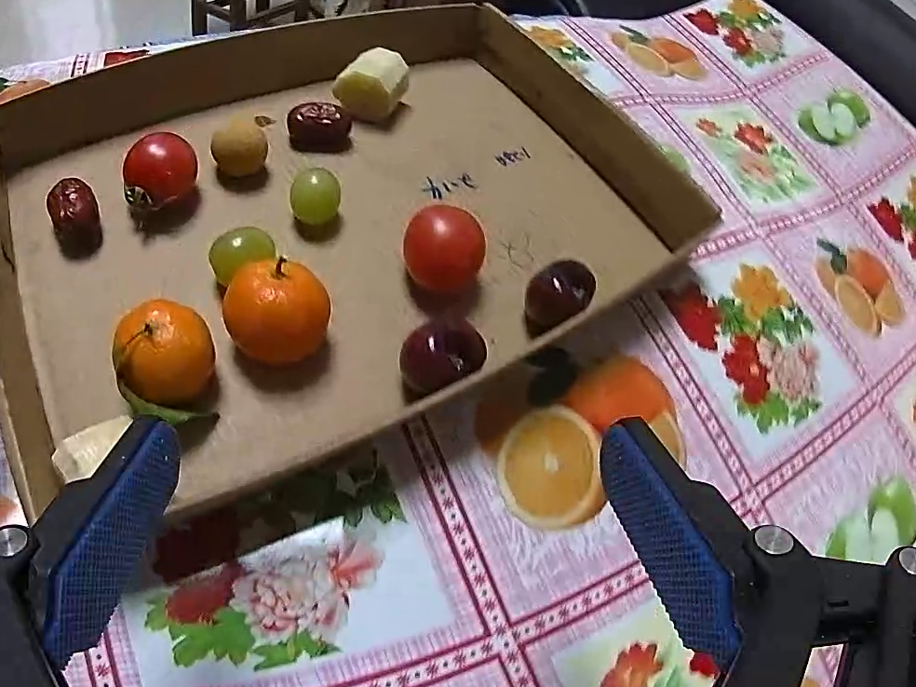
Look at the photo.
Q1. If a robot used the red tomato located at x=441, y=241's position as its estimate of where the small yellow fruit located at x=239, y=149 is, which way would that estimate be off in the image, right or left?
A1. right

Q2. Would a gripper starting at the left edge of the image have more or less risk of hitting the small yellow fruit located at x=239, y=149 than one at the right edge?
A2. more

